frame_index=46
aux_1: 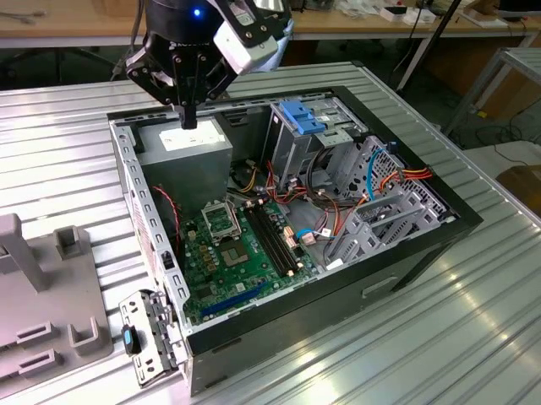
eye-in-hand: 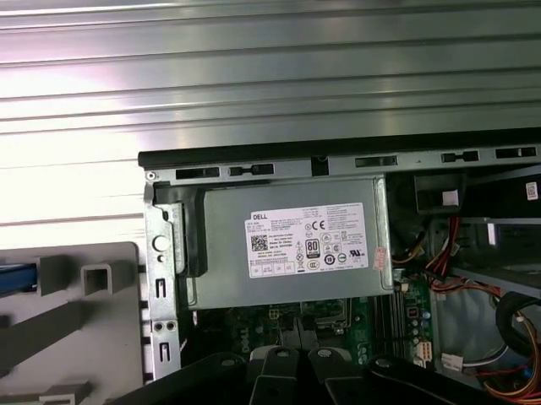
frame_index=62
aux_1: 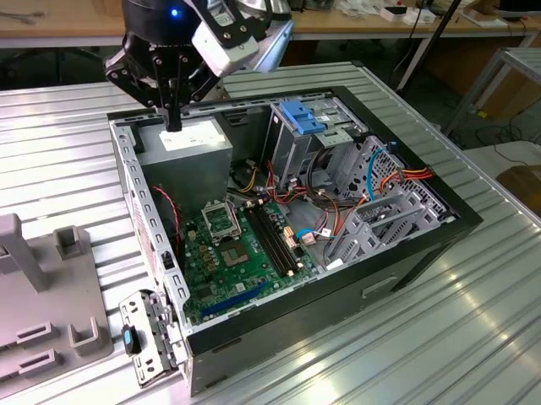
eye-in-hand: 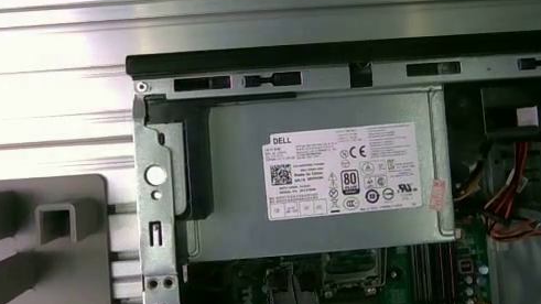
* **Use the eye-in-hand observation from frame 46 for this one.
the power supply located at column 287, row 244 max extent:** 114mm
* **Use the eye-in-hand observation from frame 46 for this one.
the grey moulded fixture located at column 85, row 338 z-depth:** 357mm
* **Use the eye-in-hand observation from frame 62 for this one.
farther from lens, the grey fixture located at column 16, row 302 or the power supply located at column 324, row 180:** the grey fixture
